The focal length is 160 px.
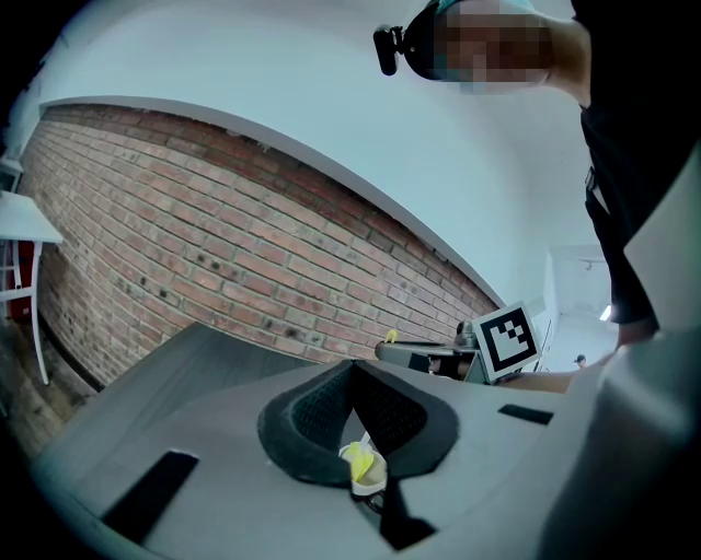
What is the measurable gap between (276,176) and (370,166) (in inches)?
13.46

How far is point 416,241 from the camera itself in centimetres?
76.5

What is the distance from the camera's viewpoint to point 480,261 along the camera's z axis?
772mm

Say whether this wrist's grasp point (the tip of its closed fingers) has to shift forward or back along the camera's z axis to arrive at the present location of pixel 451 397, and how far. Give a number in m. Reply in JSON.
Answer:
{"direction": "back", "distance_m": 0.054}

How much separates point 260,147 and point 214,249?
422 mm

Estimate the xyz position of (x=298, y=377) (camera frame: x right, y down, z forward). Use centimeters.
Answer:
(-2.9, 5.3, 7.9)

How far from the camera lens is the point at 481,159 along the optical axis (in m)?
0.76

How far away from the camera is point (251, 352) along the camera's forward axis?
0.48m

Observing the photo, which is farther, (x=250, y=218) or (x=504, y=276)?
(x=504, y=276)

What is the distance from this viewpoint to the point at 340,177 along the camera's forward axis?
1.749 ft

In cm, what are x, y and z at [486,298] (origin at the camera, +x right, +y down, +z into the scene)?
(104.0, 14.4, 106.5)

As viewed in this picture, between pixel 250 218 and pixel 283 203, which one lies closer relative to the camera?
pixel 250 218

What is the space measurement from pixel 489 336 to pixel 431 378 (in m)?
0.11

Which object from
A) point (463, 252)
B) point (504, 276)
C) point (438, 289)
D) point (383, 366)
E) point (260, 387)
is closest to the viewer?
point (260, 387)

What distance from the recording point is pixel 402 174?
54.9cm

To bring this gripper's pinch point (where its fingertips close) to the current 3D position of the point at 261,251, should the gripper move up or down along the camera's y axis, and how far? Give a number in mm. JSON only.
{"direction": "up", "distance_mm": 152}

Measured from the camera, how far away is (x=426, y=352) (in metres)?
0.17

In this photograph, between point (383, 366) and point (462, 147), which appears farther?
point (462, 147)

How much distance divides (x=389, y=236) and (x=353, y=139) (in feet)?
1.35

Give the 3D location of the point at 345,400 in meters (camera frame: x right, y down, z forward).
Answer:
(-0.004, 0.077, 0.091)

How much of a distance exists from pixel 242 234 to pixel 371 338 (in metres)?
0.66

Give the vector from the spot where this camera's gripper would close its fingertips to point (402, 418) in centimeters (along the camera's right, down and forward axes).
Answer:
(1.5, 1.1, -4.9)

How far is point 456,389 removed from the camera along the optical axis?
0.203ft

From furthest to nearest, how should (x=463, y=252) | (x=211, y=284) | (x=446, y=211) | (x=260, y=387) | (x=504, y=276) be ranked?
(x=504, y=276) > (x=463, y=252) > (x=446, y=211) > (x=211, y=284) > (x=260, y=387)

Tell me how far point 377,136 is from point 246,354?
2.932 ft

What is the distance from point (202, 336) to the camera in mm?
399

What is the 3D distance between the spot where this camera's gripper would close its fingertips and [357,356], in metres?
0.65
